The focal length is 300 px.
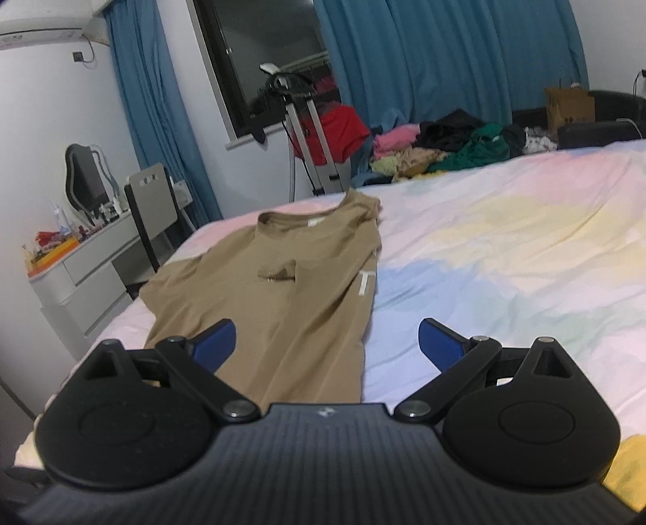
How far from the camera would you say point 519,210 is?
1.427ft

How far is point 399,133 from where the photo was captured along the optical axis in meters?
1.409

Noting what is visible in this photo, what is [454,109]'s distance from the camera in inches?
57.47

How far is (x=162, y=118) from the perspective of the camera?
1711 millimetres

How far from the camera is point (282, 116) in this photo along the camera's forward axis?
172.8cm

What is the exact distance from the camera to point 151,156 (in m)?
1.840

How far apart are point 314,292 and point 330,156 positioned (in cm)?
111.0

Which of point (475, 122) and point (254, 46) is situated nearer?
point (475, 122)

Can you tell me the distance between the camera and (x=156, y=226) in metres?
1.392

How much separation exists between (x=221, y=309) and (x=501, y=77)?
176.8 cm

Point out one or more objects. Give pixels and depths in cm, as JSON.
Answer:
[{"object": "chair", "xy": [152, 198], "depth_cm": 136.8}]

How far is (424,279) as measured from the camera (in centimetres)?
37.4

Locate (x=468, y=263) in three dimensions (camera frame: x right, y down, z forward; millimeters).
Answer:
(187, 15, 372)

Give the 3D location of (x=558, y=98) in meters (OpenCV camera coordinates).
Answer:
(1.197, -0.801, 1.064)

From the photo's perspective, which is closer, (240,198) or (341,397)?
(341,397)

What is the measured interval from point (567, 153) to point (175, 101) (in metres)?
2.146

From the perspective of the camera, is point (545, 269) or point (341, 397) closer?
point (341, 397)

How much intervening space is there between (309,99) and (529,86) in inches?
51.19
